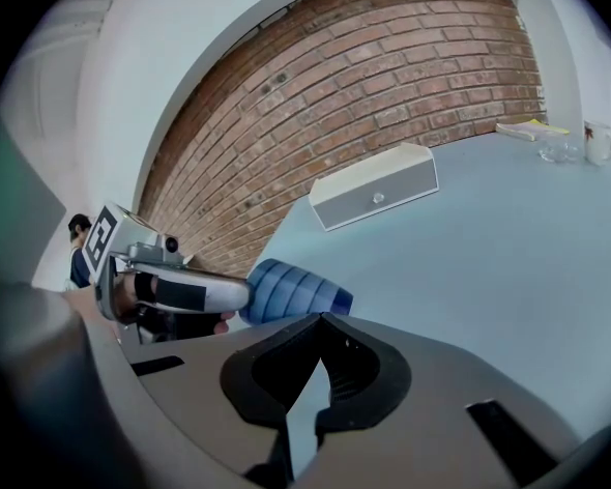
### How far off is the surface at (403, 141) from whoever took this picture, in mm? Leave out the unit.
411

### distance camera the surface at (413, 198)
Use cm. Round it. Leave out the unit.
24

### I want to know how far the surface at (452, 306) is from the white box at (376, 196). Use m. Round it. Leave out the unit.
0.21

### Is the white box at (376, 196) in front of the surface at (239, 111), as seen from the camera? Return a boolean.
true

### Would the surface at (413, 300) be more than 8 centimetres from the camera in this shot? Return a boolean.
true

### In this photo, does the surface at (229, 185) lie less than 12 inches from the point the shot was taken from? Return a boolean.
false

